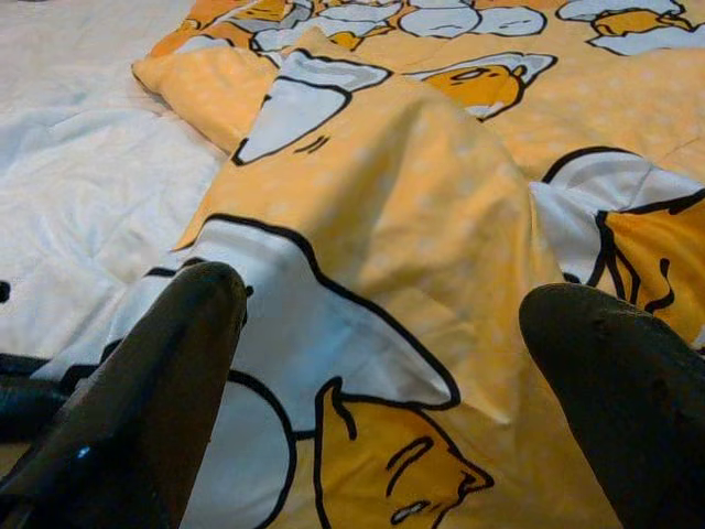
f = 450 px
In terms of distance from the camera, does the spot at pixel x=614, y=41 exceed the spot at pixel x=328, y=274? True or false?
True

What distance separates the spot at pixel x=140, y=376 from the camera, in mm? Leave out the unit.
63

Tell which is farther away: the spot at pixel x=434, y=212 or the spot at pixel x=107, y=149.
spot at pixel x=107, y=149

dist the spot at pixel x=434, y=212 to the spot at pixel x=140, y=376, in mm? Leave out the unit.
209

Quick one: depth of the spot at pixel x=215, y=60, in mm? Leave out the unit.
483

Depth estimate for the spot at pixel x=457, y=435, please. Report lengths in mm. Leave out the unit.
256

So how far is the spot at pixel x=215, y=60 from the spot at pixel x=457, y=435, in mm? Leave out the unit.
444

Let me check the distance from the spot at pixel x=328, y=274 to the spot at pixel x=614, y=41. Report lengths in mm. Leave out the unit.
467

